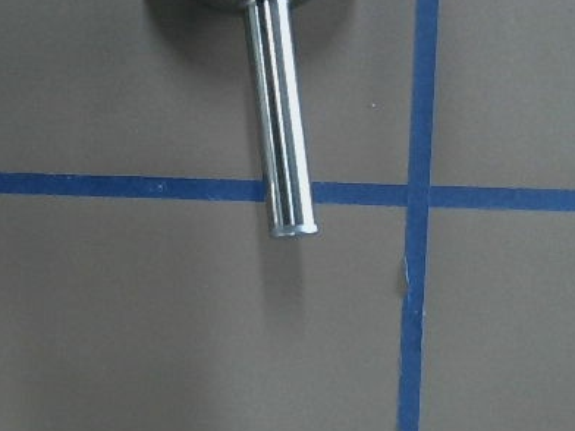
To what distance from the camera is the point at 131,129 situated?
0.310 m

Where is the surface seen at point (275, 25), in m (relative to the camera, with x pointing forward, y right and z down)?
(0.268, -0.005, -0.075)

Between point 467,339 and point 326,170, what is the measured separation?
0.332 feet

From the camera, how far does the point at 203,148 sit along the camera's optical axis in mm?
312

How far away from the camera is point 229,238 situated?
31.3cm

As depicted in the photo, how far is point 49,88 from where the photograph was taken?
308mm

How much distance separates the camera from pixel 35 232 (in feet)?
1.013

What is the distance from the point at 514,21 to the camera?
31.7cm

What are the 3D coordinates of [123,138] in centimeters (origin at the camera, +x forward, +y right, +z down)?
(31.0, -7.6, -3.6)

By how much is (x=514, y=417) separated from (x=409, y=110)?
149 mm

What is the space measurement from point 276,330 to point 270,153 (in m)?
0.093

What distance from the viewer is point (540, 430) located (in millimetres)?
321

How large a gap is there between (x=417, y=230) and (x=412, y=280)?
2.3cm

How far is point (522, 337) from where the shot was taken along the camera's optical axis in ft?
1.050

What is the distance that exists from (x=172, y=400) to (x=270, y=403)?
46mm

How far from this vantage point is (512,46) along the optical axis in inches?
12.49

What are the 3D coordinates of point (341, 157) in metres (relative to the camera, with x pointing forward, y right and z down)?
(0.315, 0.024, -0.027)

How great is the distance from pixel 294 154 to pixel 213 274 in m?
0.081
